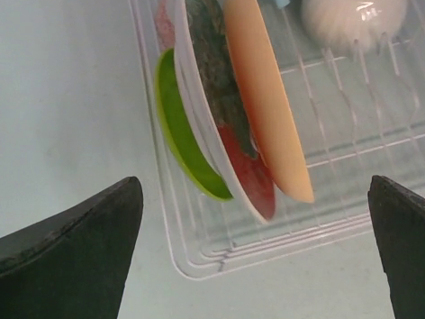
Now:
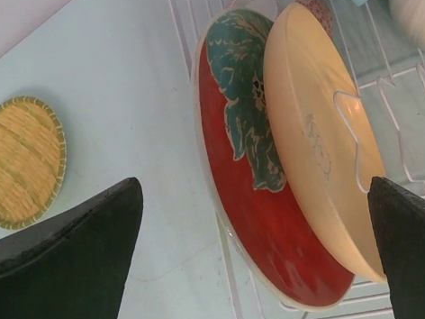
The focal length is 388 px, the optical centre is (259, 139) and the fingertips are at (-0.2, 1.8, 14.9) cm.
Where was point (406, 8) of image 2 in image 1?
[318, 10]
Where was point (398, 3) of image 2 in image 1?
[311, 7]
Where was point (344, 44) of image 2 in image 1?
[270, 38]
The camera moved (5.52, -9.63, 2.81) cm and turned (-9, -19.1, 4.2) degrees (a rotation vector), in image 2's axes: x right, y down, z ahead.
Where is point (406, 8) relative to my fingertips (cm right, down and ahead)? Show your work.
Same point in image 1: (318, 10)
Lens distortion: small
Without the rotation = (318, 10) rotated by (9, 19.1, -4.2) degrees = (459, -93)
Parallax in y = -93 − 8 = -101 px
Pixels from centre = -93 − 139 = -232 px
Depth = (focal length × move down − pixels from centre × move ahead) ÷ parallax = (388 × (-9.63) − (-232) × 2.81) ÷ (-101) = (-3736.44 − (-651.92)) ÷ (-101) = -3084.52 ÷ (-101) = 30.5 cm
Right of the camera = (x − centre x) × depth ÷ focal length = (406 − 259) × 30.5 ÷ 388 = 11.6 cm
Down from the camera = (y − centre y) × depth ÷ focal length = (8 − 139) × 30.5 ÷ 388 = -10.3 cm
From the fingertips = (right, down, depth) − fingertips = (11.6, -10.3, 30.5) − (-0.2, 1.8, 14.9) = (11.8, -12.1, 15.6) cm
Between the fingers? no
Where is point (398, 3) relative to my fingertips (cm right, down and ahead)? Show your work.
Same point in image 1: (311, 7)
Lens distortion: small
Without the rotation = (311, 7) rotated by (9, 19.1, -4.2) degrees = (450, -95)
Parallax in y = -95 − 3 = -98 px
Pixels from centre = -95 − 139 = -234 px
Depth = (focal length × move down − pixels from centre × move ahead) ÷ parallax = (388 × (-9.63) − (-234) × 2.81) ÷ (-98) = (-3736.44 − (-657.54)) ÷ (-98) = -3078.9 ÷ (-98) = 31.4 cm
Right of the camera = (x − centre x) × depth ÷ focal length = (398 − 259) × 31.4 ÷ 388 = 11.2 cm
Down from the camera = (y − centre y) × depth ÷ focal length = (3 − 139) × 31.4 ÷ 388 = -11.0 cm
From the fingertips = (right, down, depth) − fingertips = (11.2, -11.0, 31.4) − (-0.2, 1.8, 14.9) = (11.4, -12.8, 16.5) cm
Between the fingers? no
